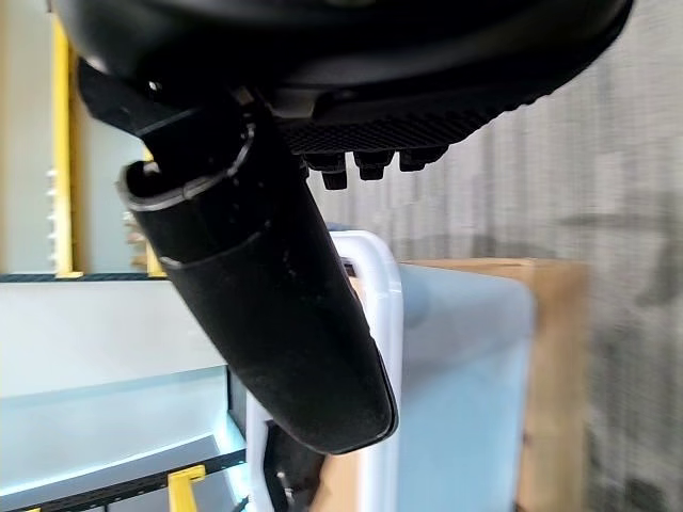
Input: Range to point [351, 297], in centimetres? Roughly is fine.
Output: 7 centimetres.
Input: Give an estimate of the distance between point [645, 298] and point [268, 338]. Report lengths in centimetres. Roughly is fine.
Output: 54 centimetres.
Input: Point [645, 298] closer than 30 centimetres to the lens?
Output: No.
